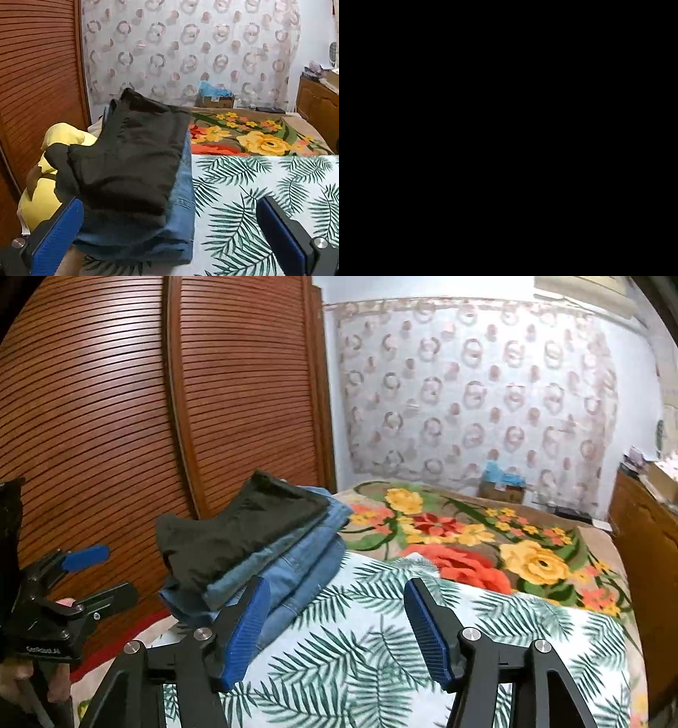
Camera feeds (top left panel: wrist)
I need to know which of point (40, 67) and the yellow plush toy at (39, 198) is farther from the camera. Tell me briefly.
As for point (40, 67) and the yellow plush toy at (39, 198), the farther away is point (40, 67).
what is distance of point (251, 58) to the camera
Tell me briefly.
The distance from the camera to point (251, 58) is 1.88m.
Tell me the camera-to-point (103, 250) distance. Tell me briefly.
In this image, the depth of point (103, 250) is roughly 0.21m.
